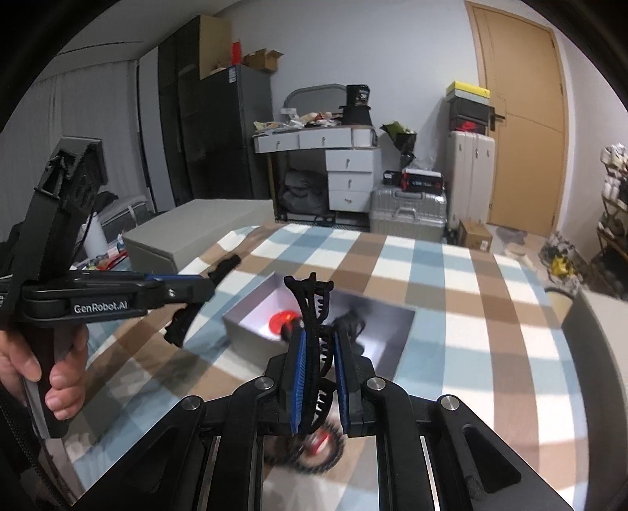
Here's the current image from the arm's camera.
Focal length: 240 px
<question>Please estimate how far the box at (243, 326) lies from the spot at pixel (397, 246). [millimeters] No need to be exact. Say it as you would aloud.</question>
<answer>three hundred sixty-six millimetres</answer>
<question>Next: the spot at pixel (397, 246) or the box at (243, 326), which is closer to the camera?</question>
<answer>the box at (243, 326)</answer>
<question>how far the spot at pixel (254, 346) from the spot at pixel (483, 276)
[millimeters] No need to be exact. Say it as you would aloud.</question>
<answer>three hundred ninety-five millimetres</answer>
